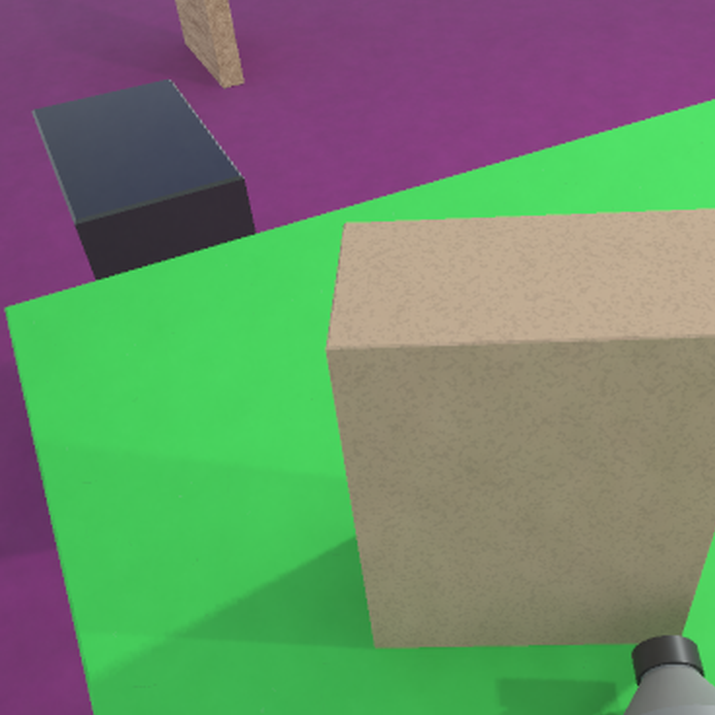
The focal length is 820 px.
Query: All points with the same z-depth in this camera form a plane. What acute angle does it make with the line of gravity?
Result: 40 deg
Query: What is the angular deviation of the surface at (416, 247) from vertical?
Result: 90 deg
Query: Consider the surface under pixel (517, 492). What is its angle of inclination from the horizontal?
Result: 90 deg
